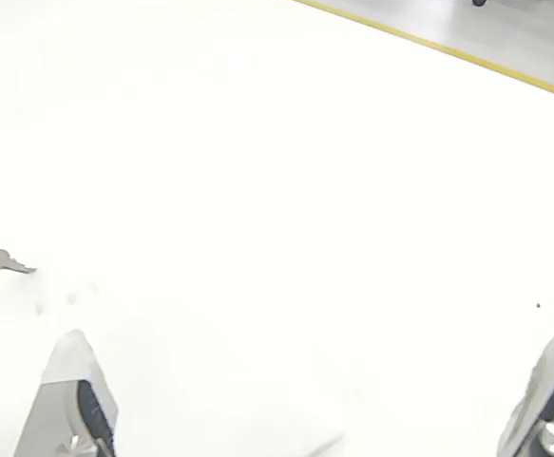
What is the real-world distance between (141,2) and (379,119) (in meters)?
0.30

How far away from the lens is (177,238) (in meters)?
0.29

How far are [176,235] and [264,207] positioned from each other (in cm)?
6.1

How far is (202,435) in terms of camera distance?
8.04 inches

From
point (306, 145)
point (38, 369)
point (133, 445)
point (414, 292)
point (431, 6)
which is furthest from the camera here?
point (431, 6)

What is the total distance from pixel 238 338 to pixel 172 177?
13.8 cm

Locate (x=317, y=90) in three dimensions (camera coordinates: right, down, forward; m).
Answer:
(0.037, -0.116, 0.410)

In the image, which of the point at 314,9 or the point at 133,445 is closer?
the point at 133,445

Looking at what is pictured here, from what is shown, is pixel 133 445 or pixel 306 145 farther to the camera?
pixel 306 145

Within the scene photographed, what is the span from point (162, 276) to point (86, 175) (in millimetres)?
108

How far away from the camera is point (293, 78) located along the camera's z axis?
0.42 metres

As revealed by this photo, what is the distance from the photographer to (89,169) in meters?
0.33

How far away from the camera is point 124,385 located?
0.22 m

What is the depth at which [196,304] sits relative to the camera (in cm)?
25.5

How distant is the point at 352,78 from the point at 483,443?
0.33m

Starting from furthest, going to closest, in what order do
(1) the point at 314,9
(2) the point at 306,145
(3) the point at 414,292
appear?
(1) the point at 314,9 > (2) the point at 306,145 > (3) the point at 414,292

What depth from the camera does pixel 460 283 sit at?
0.890 ft

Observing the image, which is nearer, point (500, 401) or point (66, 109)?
point (500, 401)

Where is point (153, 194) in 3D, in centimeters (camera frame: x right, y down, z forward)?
(-8.1, -2.2, 31.5)

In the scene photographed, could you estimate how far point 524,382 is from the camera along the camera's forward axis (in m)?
0.23

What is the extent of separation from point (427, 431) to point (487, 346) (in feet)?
0.21

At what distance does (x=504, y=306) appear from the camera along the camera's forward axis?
10.25 inches

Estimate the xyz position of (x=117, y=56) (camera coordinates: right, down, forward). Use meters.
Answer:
(-0.142, -0.153, 0.438)
